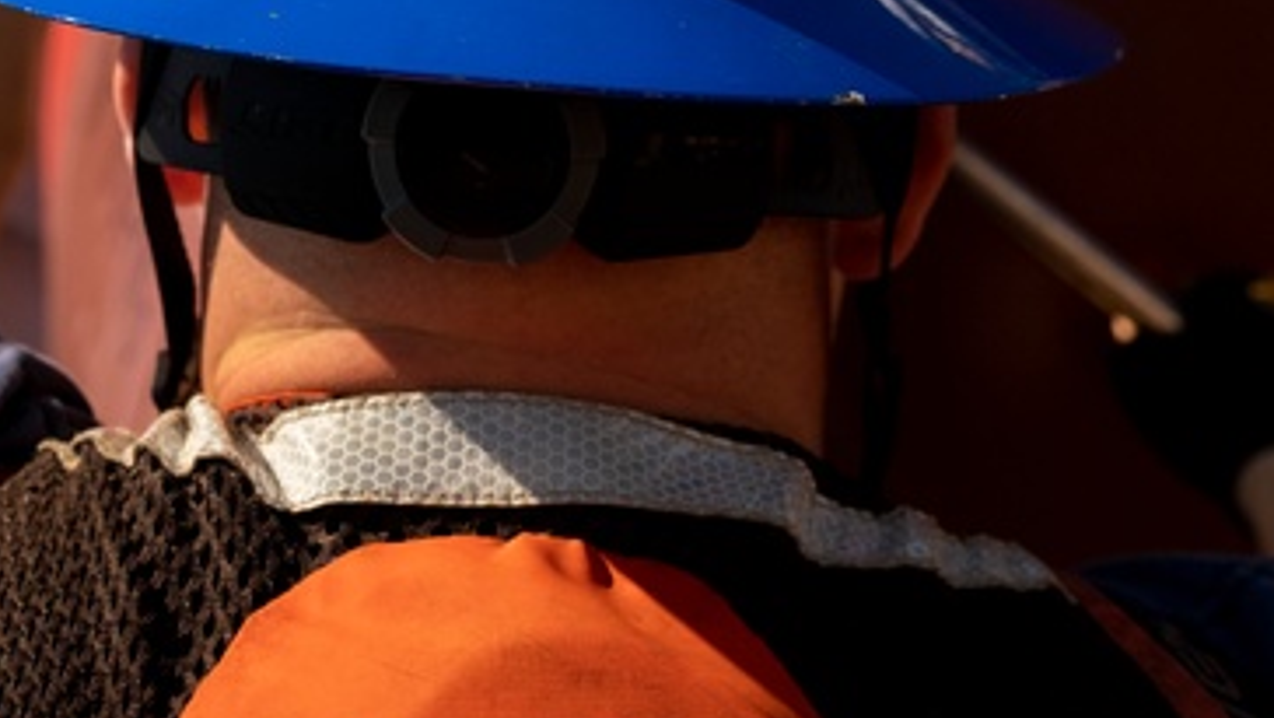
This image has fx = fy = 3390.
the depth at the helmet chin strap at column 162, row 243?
96.2 centimetres.
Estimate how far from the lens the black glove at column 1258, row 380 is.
112.4 centimetres.
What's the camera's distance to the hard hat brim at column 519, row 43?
82.1 centimetres.
